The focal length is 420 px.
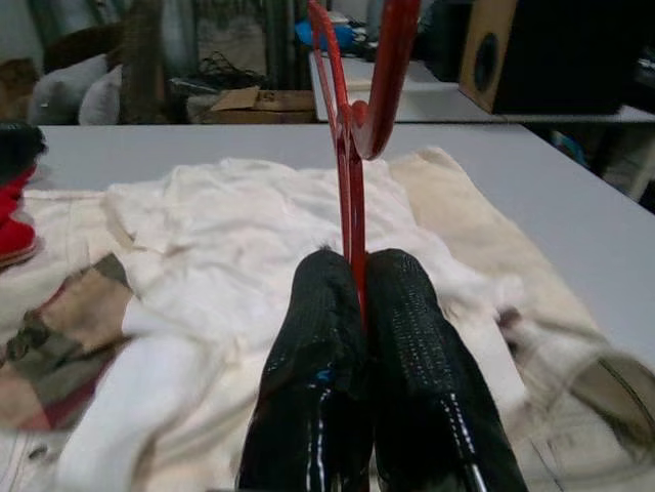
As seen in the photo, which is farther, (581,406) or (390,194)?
(390,194)

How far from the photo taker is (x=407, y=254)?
90mm

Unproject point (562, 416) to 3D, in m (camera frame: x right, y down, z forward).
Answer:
(0.148, 0.109, 0.254)

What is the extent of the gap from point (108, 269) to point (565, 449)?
0.321m

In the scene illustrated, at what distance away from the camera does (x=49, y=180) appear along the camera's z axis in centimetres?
54.2

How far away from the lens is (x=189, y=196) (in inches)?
17.65

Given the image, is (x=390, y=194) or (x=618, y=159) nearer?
(x=390, y=194)

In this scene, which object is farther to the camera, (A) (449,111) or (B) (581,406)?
(A) (449,111)

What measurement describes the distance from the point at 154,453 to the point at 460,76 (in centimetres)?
112.0

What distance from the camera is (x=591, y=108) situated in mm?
850

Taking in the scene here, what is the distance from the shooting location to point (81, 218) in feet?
1.451

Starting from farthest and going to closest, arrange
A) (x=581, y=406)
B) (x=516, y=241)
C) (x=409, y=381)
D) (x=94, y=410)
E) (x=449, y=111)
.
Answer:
1. (x=449, y=111)
2. (x=516, y=241)
3. (x=581, y=406)
4. (x=94, y=410)
5. (x=409, y=381)

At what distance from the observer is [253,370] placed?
0.797ft

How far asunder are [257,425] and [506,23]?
3.052 ft

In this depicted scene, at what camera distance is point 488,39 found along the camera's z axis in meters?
0.865

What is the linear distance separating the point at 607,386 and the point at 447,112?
0.731 metres

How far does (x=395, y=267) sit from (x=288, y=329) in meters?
0.027

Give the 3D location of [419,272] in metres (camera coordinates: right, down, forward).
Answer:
(0.019, 0.006, 0.083)

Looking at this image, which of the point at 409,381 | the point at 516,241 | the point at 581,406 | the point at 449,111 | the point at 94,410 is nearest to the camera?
the point at 409,381

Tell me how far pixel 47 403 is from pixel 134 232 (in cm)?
20.5

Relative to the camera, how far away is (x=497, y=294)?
26.7 cm

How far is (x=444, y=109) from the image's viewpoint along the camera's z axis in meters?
0.887

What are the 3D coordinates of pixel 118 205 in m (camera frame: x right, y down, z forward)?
(-0.225, -0.038, 0.453)
